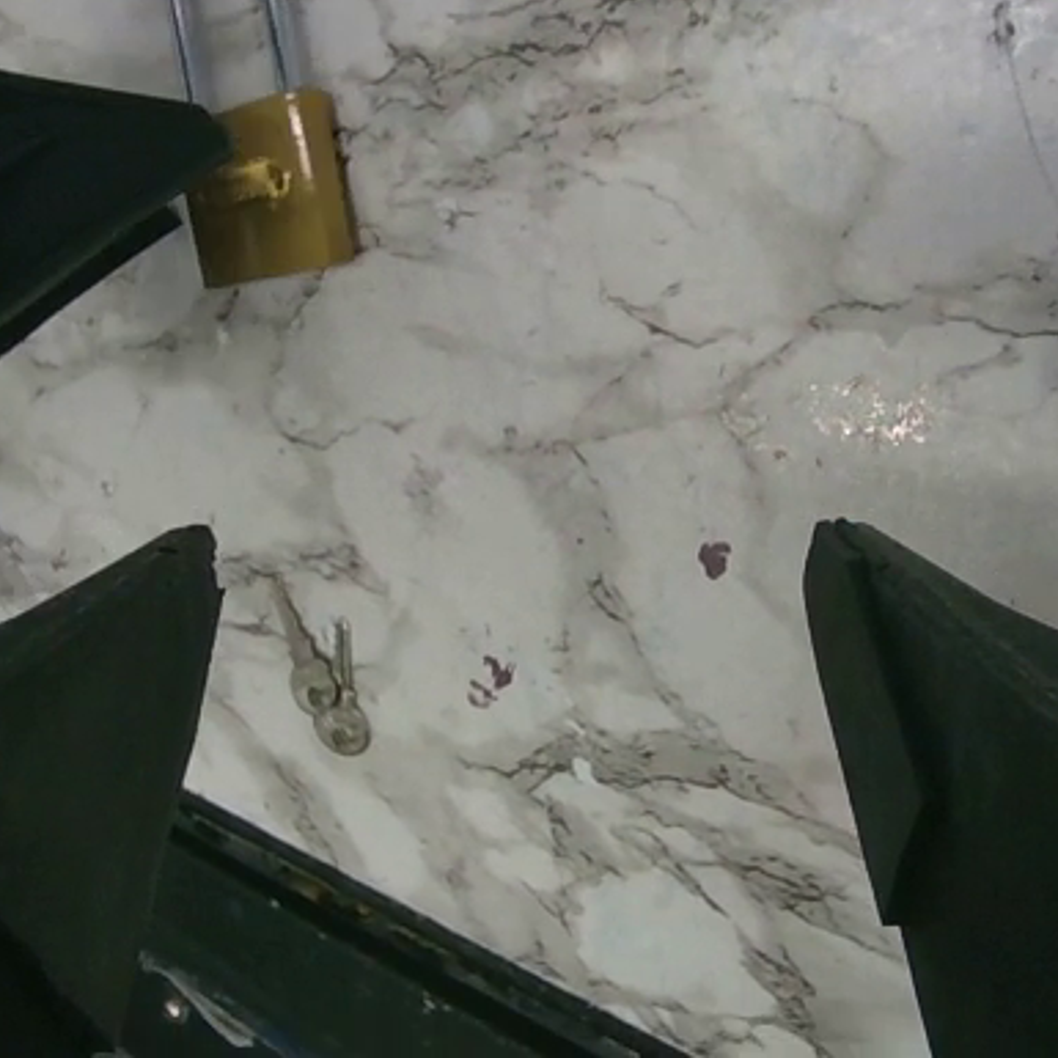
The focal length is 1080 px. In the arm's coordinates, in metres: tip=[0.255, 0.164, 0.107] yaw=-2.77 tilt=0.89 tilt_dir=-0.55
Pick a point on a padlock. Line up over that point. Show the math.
Padlock: at (265, 204)
Going straight down, the gripper lands at: (803, 423)
Error right in the image ~ -0.141 m
Error up in the image ~ 0.045 m
Image right, in the arm's axes = (cos(yaw), sin(yaw)) = (cos(-2.77), sin(-2.77)) = (-0.932, -0.363)
Image up, in the arm's axes = (-sin(yaw), cos(yaw)) = (0.363, -0.932)
Move = error right * image right + error up * image up = -0.141 * (-0.932, -0.363) + 0.045 * (0.363, -0.932) = (0.148, 0.009) m
Target = tip + move = (0.255, 0.164) + (0.148, 0.009) = (0.403, 0.173) m
Length of the move = sqrt(0.148**2 + 0.009**2) = 0.148 m
Lined up before the move (within 0.02 m)? 0.148 >= 0.02, so no
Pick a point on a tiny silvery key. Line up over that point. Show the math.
Tiny silvery key: at (328, 691)
Going straight down, the gripper lands at: (803, 423)
Error right in the image ~ -0.154 m
Error up in the image ~ -0.103 m
Image right, in the arm's axes = (cos(yaw), sin(yaw)) = (cos(-2.77), sin(-2.77)) = (-0.932, -0.363)
Image up, in the arm's axes = (-sin(yaw), cos(yaw)) = (0.363, -0.932)
Move = error right * image right + error up * image up = -0.154 * (-0.932, -0.363) + (-0.103) * (0.363, -0.932) = (0.106, 0.152) m
Target = tip + move = (0.255, 0.164) + (0.106, 0.152) = (0.361, 0.316) m
Length of the move = sqrt(0.106**2 + 0.152**2) = 0.185 m
Lined up before the move (within 0.02 m)? 0.185 >= 0.02, so no
